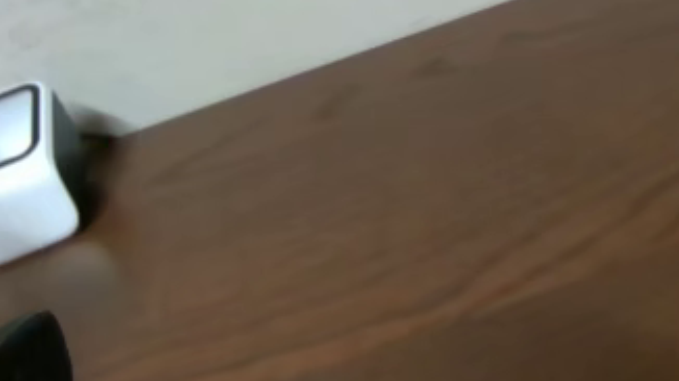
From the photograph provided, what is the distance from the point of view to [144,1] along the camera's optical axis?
0.56 m

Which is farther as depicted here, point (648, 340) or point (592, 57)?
point (592, 57)

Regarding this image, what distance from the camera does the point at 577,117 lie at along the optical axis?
0.41 m

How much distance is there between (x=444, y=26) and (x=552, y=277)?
32.4 cm

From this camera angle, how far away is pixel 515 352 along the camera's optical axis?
29.7cm

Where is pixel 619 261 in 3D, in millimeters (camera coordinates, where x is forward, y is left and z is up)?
(313, -133, -34)

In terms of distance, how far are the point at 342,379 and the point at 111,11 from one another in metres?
0.39

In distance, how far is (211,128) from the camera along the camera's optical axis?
22.74 inches

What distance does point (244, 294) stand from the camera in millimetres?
393

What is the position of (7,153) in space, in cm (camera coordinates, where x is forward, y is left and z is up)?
(50.7, 23.7, 2.8)

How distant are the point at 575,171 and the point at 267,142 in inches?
9.55

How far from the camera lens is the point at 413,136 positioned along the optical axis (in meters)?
0.46

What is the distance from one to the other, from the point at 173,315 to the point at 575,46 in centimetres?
33.1

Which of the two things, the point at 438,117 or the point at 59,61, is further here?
the point at 59,61

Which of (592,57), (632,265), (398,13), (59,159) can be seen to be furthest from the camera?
(398,13)

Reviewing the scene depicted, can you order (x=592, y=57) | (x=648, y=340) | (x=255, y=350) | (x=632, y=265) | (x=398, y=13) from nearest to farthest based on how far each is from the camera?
(x=648, y=340) < (x=632, y=265) < (x=255, y=350) < (x=592, y=57) < (x=398, y=13)

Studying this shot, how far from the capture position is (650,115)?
0.39m

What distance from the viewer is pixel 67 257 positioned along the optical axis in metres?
0.49

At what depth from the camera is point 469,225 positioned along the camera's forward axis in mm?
370

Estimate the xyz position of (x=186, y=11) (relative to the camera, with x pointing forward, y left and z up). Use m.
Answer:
(0.568, 0.127, 0.151)

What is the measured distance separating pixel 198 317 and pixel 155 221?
11.9 centimetres

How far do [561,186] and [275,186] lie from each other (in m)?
0.20

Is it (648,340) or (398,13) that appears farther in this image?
(398,13)
